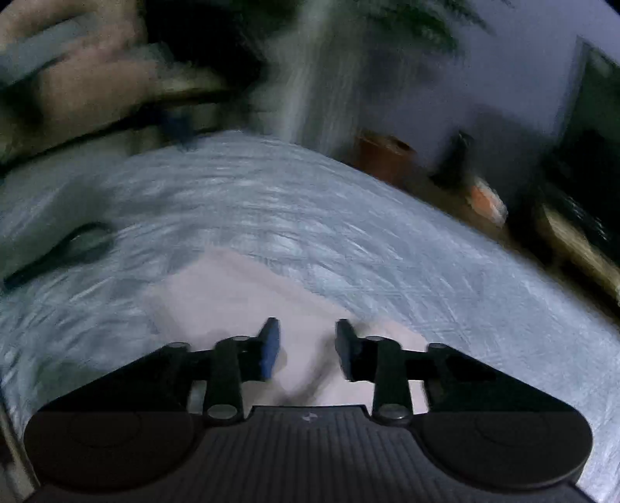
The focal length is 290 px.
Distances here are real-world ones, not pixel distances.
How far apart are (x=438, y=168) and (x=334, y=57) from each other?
611 millimetres

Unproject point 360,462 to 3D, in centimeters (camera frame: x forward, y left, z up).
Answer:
(4.1, -0.9, -3.6)

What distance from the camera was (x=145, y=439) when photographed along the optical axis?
0.042 metres

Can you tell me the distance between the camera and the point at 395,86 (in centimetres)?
116.0

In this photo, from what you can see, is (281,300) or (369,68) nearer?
(281,300)

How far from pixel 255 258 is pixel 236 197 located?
0.422 feet

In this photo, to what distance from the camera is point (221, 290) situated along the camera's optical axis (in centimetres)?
25.2

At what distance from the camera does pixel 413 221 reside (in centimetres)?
43.1

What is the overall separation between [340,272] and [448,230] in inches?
9.42

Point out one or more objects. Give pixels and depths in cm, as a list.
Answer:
- pale pink garment [233,294]: 25.2 cm

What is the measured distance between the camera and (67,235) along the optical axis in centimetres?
25.3

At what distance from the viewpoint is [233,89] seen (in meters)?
0.181

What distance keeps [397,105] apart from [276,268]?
1.258 metres

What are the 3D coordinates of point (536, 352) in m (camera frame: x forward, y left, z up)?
(0.260, -0.275, -0.113)

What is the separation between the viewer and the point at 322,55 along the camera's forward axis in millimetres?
958

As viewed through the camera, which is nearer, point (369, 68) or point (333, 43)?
point (333, 43)

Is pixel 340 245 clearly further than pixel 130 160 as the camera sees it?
No

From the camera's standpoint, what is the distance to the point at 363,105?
1288mm
